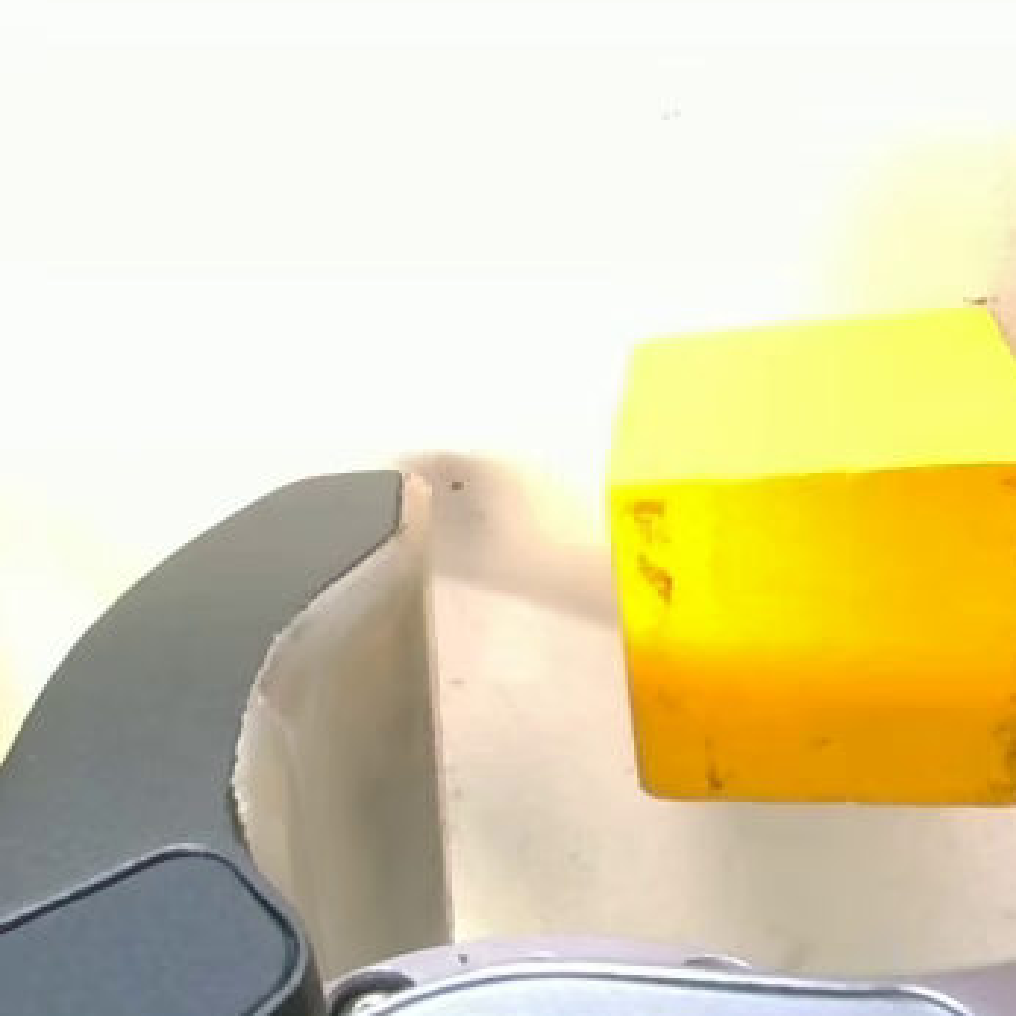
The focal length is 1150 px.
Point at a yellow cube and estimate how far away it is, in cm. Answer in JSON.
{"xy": [838, 488], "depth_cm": 10.5}
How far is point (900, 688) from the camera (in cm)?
11.4
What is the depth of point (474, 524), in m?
0.162
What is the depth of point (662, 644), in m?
0.119
